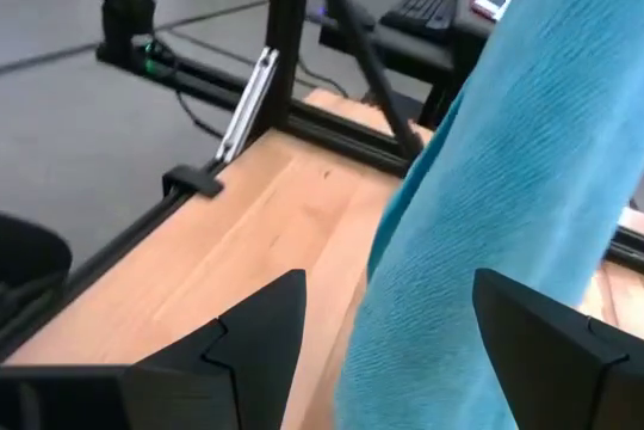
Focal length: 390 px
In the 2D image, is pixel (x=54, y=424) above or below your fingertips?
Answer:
below
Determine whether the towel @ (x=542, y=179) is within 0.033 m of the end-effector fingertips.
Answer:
no
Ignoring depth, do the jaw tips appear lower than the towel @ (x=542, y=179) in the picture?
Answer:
yes
